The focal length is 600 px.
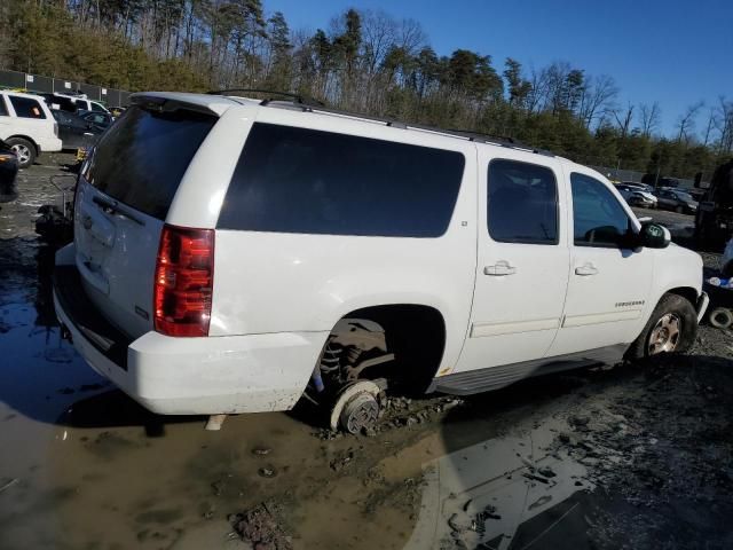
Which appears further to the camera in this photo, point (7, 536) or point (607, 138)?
point (607, 138)

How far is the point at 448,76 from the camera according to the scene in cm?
7106

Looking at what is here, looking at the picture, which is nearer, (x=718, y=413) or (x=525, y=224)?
(x=525, y=224)

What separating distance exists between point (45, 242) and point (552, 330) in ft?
19.0

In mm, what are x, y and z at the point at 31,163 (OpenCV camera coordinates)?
(-9227, -3076, 16516)

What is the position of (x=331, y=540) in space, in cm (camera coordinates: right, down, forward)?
(-17, 127, 287)

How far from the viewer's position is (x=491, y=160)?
12.5 feet

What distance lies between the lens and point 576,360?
4.73m

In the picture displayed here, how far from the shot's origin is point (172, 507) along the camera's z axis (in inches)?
117

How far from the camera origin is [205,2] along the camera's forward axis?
66.8m

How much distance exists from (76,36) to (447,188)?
50351 millimetres

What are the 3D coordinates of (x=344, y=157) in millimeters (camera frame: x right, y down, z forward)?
(-119, -626, 3195)

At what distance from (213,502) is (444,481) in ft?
4.24

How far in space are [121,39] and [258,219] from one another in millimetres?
55242

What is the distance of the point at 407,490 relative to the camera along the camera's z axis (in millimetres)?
3307

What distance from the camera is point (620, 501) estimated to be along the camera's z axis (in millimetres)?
3438

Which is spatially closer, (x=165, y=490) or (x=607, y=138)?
(x=165, y=490)

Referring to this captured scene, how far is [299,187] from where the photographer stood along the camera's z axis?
302cm

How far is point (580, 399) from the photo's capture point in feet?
16.0

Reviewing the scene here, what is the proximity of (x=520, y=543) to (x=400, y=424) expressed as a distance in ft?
4.13

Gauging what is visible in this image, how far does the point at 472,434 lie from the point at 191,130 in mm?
2629

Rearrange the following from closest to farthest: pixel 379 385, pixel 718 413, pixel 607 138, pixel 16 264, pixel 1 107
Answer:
1. pixel 379 385
2. pixel 718 413
3. pixel 16 264
4. pixel 1 107
5. pixel 607 138

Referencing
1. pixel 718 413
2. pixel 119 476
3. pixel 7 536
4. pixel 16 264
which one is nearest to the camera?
pixel 7 536
